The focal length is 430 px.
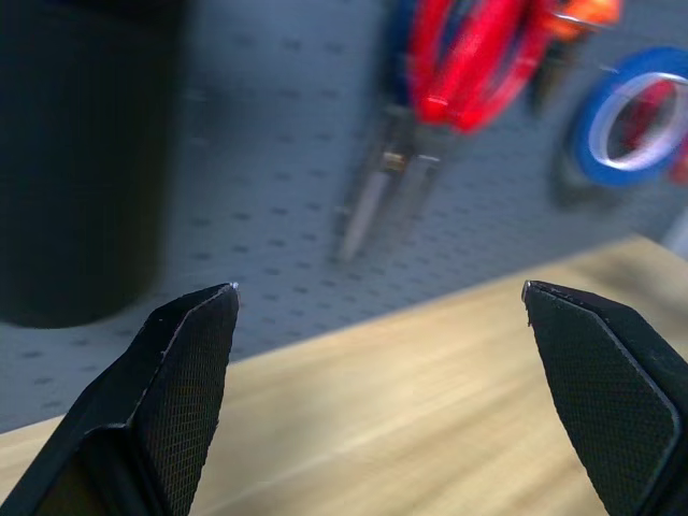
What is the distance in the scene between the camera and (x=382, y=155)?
0.238m

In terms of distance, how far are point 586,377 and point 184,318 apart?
7.5 centimetres

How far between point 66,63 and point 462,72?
16.6 cm

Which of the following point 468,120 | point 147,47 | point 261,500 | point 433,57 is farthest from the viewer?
point 261,500

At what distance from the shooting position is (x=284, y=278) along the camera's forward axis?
0.983ft

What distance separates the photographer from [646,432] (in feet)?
0.203

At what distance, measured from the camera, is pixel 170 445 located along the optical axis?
0.216 ft

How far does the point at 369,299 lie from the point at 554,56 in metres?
0.229

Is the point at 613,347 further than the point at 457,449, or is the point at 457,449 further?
the point at 457,449

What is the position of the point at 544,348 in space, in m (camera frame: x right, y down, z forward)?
(0.046, 0.020, 0.094)

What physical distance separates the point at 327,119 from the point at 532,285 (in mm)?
173

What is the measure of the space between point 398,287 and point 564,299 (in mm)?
293

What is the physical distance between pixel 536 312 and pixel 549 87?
27.5 cm

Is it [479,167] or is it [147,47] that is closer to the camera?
[147,47]

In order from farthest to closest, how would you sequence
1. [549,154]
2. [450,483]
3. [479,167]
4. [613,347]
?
[549,154]
[479,167]
[450,483]
[613,347]

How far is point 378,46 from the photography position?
8.95 inches

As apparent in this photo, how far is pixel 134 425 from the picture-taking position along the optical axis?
0.188ft

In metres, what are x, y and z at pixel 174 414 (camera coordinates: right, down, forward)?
(-0.027, 0.025, 0.068)

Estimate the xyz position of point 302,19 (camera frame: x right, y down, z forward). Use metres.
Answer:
(-0.018, -0.116, 0.201)

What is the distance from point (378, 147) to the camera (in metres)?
0.240

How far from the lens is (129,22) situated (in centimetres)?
8.8

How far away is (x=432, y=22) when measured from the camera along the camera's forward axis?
0.175 meters

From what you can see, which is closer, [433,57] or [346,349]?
[433,57]
